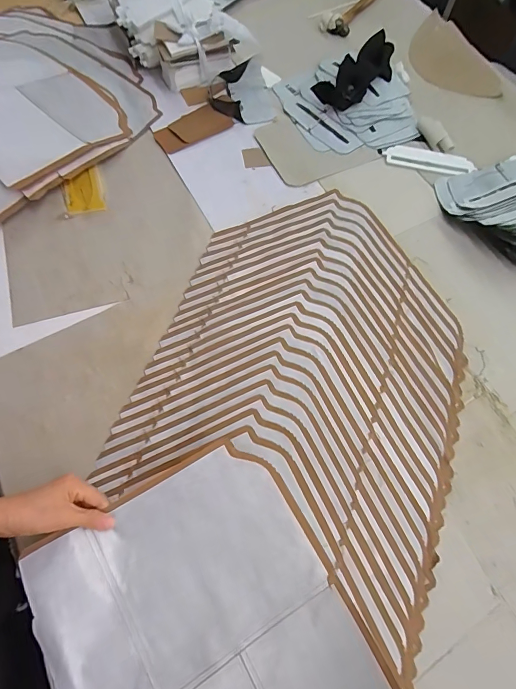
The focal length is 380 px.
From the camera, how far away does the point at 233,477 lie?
48.2 cm

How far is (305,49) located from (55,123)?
64.1 centimetres

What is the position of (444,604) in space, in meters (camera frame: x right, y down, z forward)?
(0.242, 0.338, 0.493)

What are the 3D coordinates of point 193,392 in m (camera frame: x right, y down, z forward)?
(-0.099, 0.074, 0.584)

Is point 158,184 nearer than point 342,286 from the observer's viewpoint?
No

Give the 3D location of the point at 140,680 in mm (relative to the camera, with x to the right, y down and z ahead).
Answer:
(-131, 373, 421)

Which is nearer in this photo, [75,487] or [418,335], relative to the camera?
[75,487]

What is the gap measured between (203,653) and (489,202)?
0.845 m

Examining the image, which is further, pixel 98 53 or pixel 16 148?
pixel 98 53

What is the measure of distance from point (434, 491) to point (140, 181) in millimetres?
764

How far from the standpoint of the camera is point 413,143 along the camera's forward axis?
836 mm

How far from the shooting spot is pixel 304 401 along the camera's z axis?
0.573 m

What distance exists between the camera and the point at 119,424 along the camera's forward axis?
1.865 feet

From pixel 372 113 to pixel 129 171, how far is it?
21.59 inches

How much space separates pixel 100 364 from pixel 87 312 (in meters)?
0.102

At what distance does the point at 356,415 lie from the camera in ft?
1.882

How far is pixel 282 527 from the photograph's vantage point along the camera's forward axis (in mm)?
476

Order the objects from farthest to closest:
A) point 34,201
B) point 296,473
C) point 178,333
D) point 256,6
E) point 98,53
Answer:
1. point 256,6
2. point 98,53
3. point 34,201
4. point 178,333
5. point 296,473

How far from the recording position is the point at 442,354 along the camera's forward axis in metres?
0.634

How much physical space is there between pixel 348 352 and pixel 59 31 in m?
1.063

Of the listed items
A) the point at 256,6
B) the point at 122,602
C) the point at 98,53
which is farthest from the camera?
the point at 256,6

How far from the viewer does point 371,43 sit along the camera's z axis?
875 mm

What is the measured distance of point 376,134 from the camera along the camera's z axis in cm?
84.2
